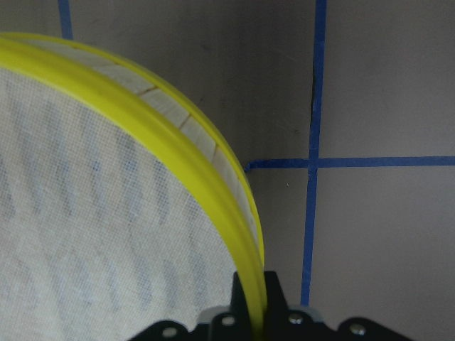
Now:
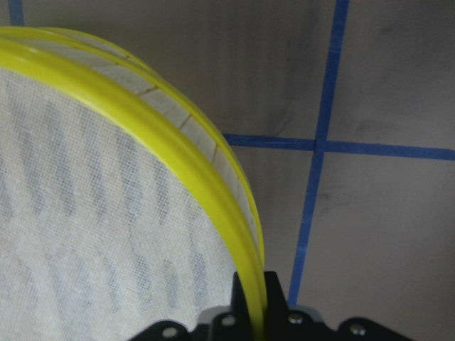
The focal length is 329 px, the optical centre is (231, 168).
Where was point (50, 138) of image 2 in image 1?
moved
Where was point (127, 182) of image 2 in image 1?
moved
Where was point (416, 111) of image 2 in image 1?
hidden
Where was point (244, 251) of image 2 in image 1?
moved
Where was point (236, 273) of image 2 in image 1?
moved
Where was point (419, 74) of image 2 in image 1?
hidden
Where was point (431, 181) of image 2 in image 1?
hidden
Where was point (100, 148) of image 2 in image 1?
moved
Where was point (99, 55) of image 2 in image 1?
moved
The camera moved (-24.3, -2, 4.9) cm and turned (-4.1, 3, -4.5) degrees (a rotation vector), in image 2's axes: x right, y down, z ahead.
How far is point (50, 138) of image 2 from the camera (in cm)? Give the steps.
In image 1: it moved, so can't triangulate
Depth ≈ 13.1 cm
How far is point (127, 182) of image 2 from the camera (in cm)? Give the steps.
In image 1: it moved, so can't triangulate
Depth ≈ 13.9 cm
